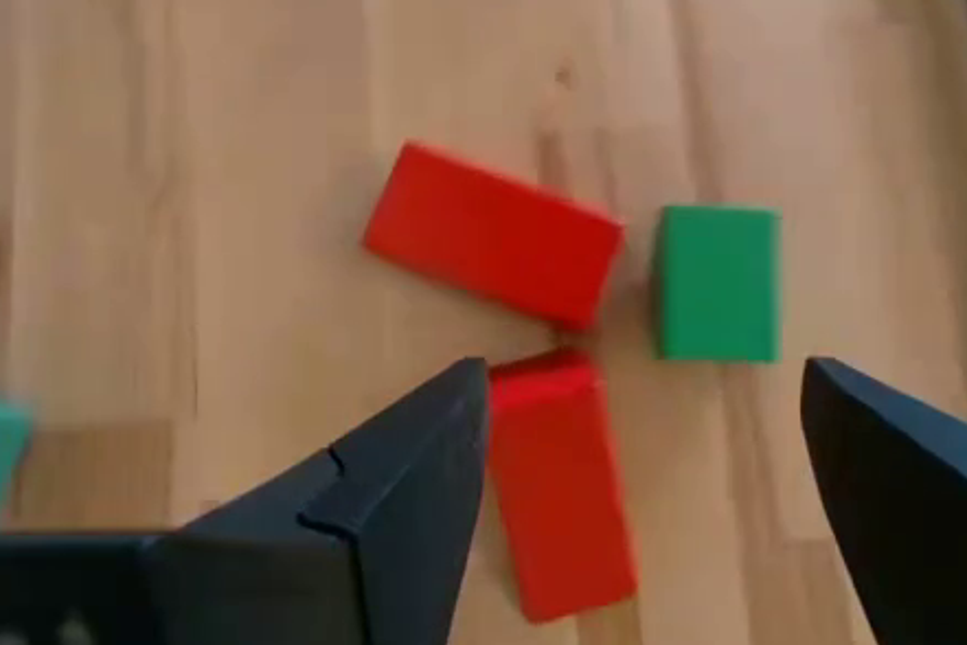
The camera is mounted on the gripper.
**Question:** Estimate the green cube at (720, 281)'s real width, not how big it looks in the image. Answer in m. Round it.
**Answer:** 0.03 meters

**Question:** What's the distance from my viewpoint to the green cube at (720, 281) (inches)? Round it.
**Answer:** 7 inches

